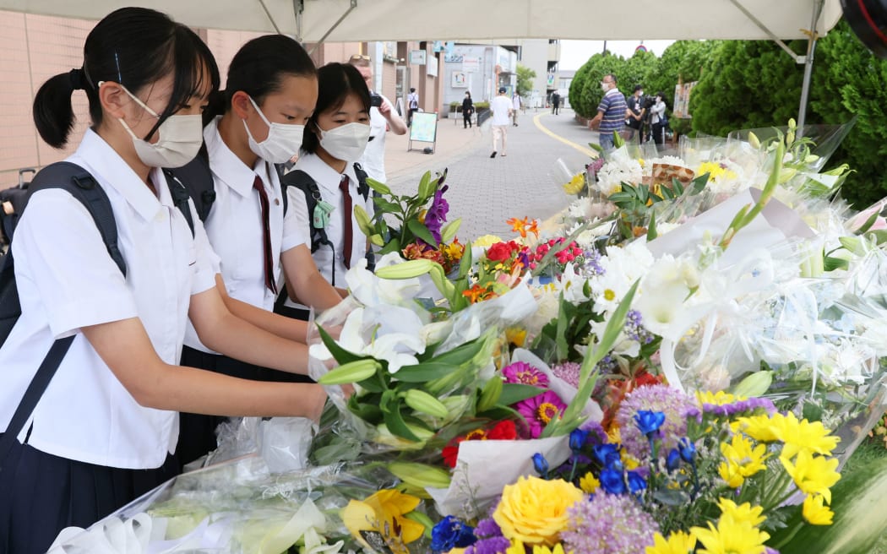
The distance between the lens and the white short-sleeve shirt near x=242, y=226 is 1.703 metres.
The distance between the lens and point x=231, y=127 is 1.766 metres.
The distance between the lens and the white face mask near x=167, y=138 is 1.366 metres.
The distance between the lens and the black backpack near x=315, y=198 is 1.982 metres.
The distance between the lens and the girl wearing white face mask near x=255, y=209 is 1.729 metres.
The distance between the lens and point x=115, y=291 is 1.231 metres.
